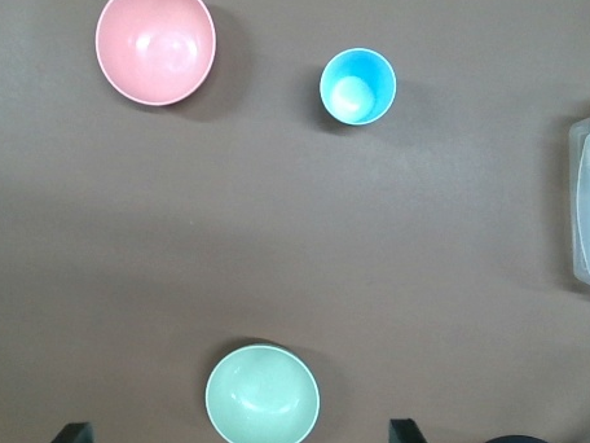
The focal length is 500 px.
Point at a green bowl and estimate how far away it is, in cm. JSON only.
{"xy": [263, 391], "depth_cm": 63.2}
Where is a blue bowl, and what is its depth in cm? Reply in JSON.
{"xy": [357, 86], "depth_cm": 57.0}
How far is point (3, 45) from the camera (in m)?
0.607
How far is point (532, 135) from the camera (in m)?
0.572
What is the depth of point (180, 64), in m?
0.582
